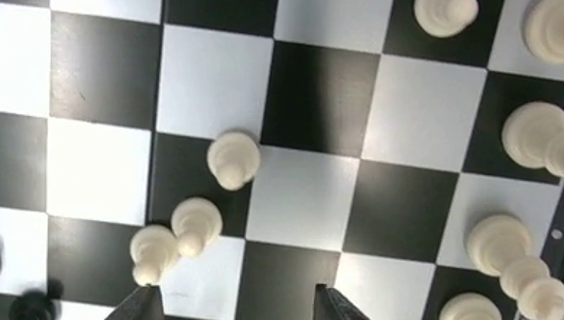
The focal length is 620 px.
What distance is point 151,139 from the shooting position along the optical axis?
0.626 ft

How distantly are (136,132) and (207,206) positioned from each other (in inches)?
1.23

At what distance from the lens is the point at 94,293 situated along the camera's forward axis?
20.4 cm

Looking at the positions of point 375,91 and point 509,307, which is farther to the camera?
point 509,307

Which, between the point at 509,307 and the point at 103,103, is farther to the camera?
the point at 509,307

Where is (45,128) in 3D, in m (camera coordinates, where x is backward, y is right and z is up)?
(-0.189, -0.073, 0.010)

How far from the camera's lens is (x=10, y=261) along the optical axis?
0.658 feet

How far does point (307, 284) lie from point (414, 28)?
86mm

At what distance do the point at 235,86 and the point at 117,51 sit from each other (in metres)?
0.04

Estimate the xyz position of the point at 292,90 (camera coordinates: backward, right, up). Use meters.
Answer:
(-0.188, 0.003, 0.020)

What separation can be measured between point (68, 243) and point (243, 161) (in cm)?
6.6

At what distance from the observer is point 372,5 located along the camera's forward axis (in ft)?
0.60

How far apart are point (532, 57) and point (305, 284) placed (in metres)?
0.10

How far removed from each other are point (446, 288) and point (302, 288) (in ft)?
0.16

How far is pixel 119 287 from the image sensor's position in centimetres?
20.4

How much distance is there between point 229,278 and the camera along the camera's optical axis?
0.671 ft

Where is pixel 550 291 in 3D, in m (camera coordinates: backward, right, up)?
(-0.163, 0.070, -0.035)

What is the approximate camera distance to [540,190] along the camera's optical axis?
199mm

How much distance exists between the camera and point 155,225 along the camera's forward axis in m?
0.20

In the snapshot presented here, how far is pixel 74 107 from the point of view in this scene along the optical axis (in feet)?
0.61
